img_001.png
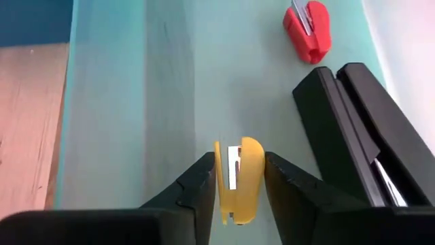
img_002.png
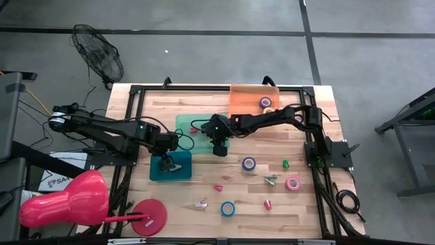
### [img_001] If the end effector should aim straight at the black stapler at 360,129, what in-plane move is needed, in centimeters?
6.4 cm to the right; 1.1 cm up

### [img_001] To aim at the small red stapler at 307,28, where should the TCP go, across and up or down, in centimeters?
4.9 cm to the right; 6.4 cm up

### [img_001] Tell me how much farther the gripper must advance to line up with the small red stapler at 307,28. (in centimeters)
6.6 cm

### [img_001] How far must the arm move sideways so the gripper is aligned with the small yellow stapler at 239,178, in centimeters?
0.2 cm to the left

